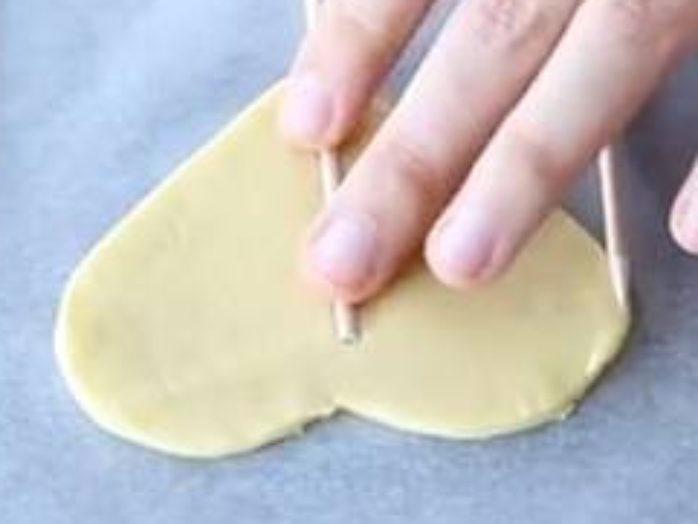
[request] Give me the depth of the heart-shaped dough at (270, 337).
A: 270.4cm
B: 61.2cm
C: 29.1cm
D: 128.6cm
[reply] B
[request] Give me the depth of pixel (181, 85).
A: 103.0cm
B: 64.3cm
[reply] B
[request] Give me the depth of pixel (349, 331).
A: 35.0cm
B: 61.1cm
[reply] B
[request] Give me the depth of pixel (149, 13).
A: 65.1cm
B: 32.6cm
[reply] A
